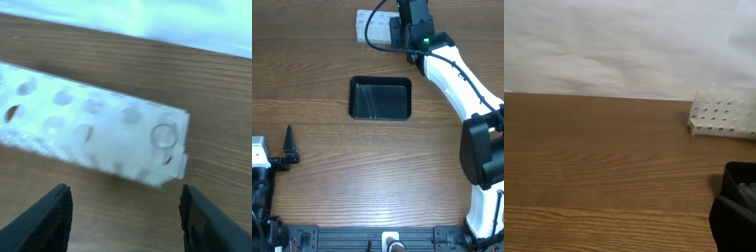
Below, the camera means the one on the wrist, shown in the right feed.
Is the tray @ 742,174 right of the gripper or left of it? The tray @ 742,174 lies to the gripper's right.
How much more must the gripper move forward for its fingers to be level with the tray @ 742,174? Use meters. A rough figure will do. Along the gripper's pointing direction, the tray @ 742,174 lies ahead of the fingertips by 0.20 m.
